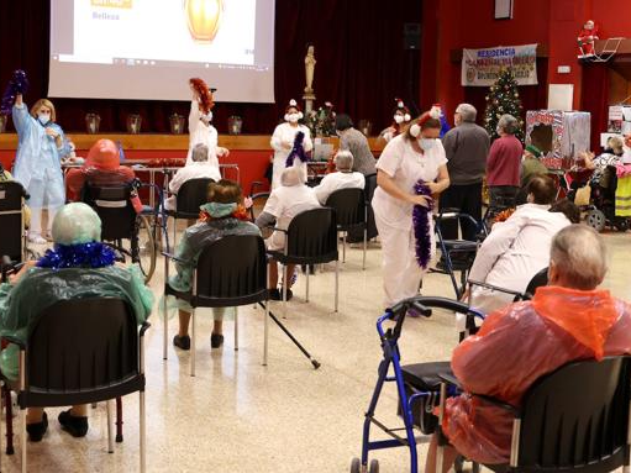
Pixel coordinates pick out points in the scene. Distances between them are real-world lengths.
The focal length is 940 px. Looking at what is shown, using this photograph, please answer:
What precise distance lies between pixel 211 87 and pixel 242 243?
883 centimetres

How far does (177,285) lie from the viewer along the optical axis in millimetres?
5197

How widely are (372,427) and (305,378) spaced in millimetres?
767

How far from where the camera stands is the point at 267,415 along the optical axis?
178 inches

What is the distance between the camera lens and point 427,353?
569cm

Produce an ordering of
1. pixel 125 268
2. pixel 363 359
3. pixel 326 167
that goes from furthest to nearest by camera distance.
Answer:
pixel 326 167, pixel 363 359, pixel 125 268

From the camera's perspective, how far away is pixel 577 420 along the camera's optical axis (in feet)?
9.12

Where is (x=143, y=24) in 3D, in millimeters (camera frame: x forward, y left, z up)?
(12662, 2295, 2841)

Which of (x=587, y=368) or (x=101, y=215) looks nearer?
(x=587, y=368)

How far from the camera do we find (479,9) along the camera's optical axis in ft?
49.0

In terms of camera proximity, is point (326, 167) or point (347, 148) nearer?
point (347, 148)

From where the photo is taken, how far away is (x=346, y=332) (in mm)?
6166

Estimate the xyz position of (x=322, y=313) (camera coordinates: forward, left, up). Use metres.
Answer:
(6.71, -0.05, -0.54)

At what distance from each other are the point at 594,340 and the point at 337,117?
6976mm

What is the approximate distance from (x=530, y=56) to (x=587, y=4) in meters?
1.09

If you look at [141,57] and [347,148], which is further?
[141,57]

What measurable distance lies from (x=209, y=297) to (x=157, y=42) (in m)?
8.57

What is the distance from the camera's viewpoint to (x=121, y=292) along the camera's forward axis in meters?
3.59

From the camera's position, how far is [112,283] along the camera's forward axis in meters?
3.58

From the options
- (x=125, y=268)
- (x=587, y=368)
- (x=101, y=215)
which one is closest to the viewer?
(x=587, y=368)

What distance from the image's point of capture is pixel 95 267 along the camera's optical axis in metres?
3.61

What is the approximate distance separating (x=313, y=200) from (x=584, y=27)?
25.2 ft

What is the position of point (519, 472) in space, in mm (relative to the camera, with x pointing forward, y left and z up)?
(2776, -600, -695)
